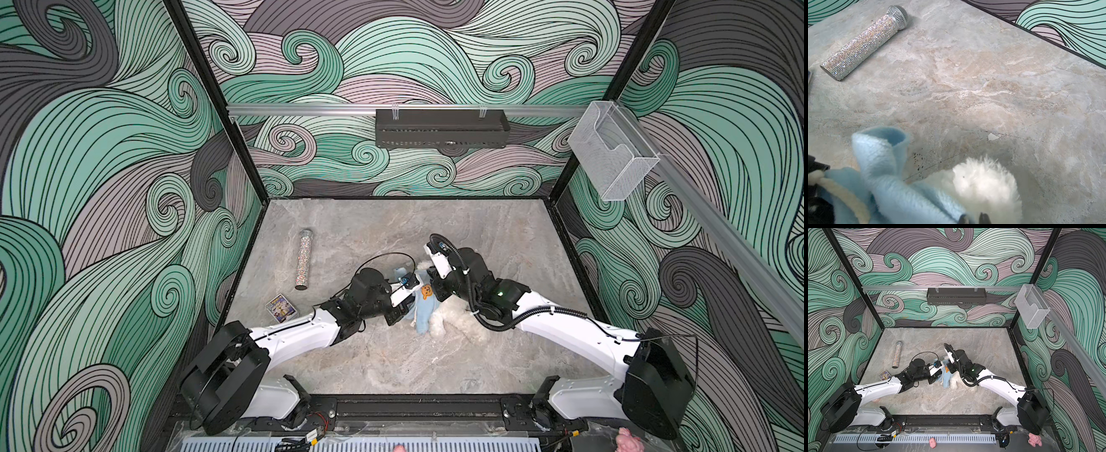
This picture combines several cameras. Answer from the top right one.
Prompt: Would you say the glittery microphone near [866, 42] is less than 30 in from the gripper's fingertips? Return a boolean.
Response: true

